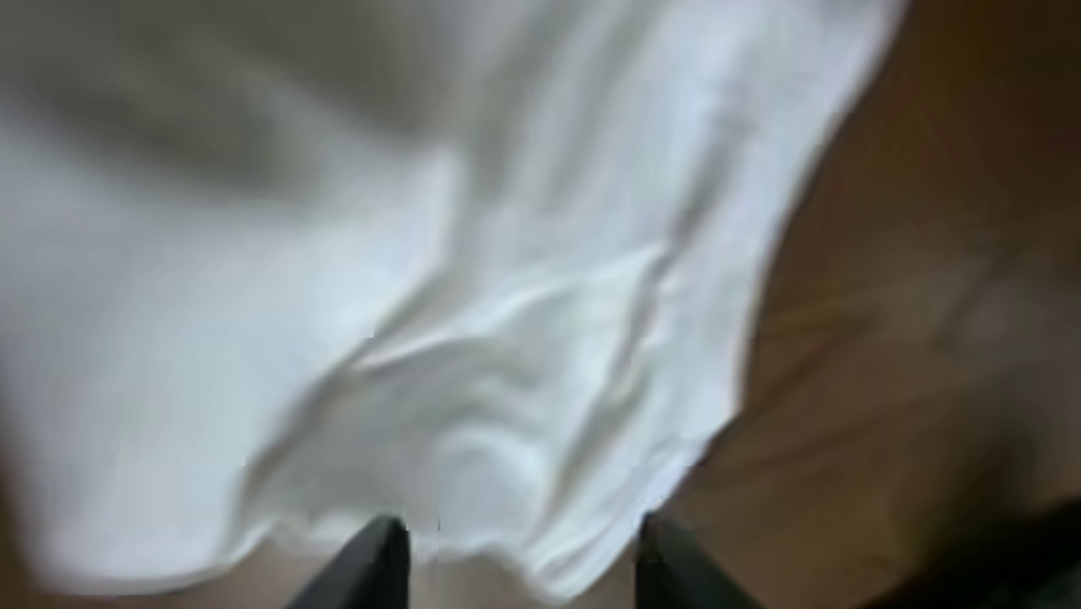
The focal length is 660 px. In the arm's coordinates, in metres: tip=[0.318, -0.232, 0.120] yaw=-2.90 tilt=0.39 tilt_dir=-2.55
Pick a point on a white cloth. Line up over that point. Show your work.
White cloth: pixel (356, 195)
Where the gripper would land: (357, 296)
Gap right in the image: about 0.002 m
Gap up in the image: about 0.033 m
Image right, in the arm's axes = (cos(yaw), sin(yaw)) = (cos(-2.90), sin(-2.90)) = (-0.971, -0.239)
Image up, in the arm's axes = (-sin(yaw), cos(yaw)) = (0.239, -0.971)
Move = gap right * image right + gap up * image up = 0.002 * (-0.971, -0.239) + 0.033 * (0.239, -0.971) = (0.006, -0.033) m
Goal = tip + move = (0.318, -0.232) + (0.006, -0.033) = (0.324, -0.265) m
Distance to move = sqrt(0.006^2 + (-0.033)^2) = 0.034 m
Lined up before the move (within 0.02 m)? 0.034 >= 0.02, so no
